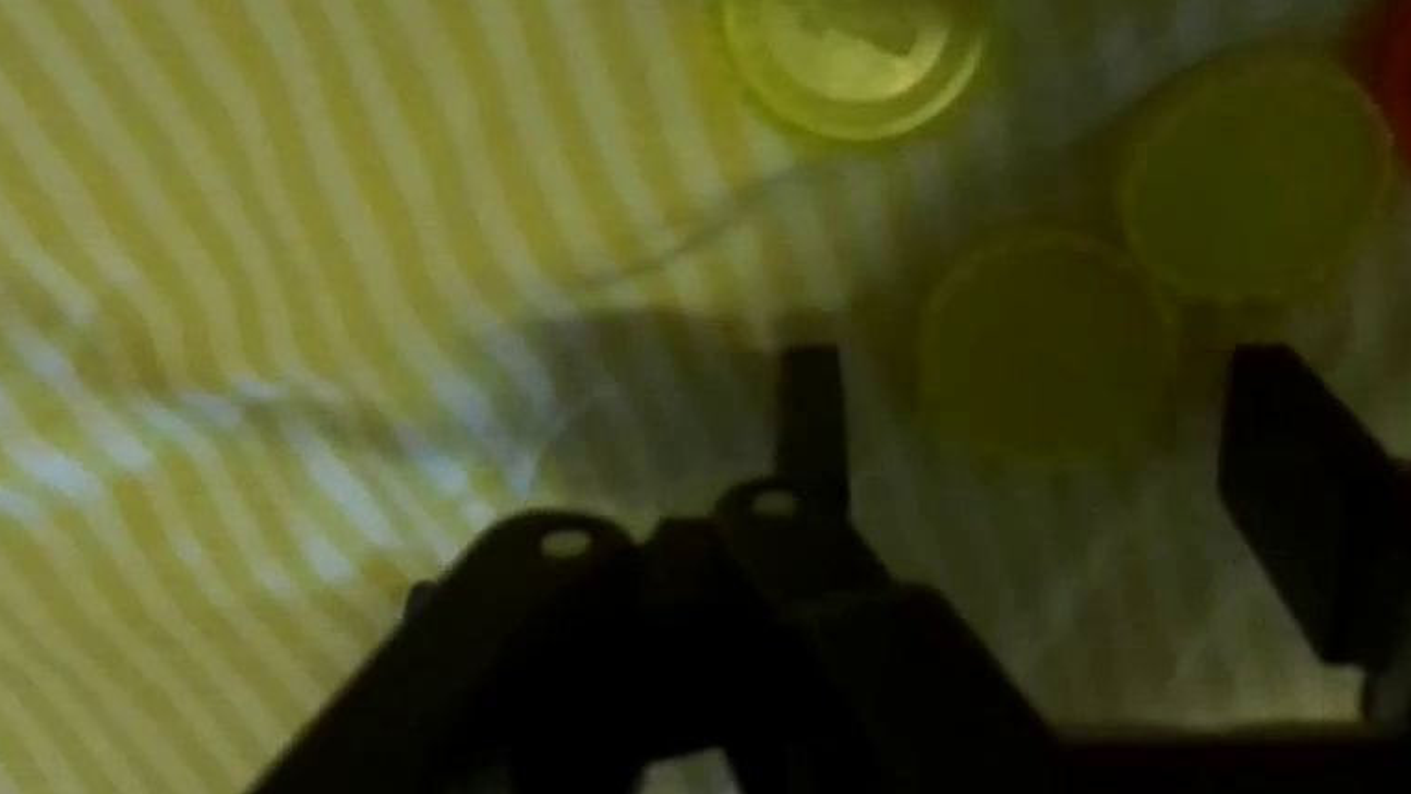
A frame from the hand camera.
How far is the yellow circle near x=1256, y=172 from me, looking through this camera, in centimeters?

About 15.2 centimeters from the camera.

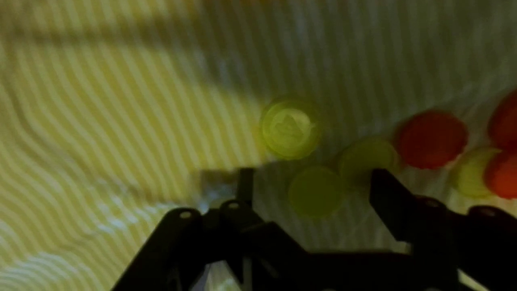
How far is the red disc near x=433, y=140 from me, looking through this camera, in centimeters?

About 14.9 centimeters from the camera.

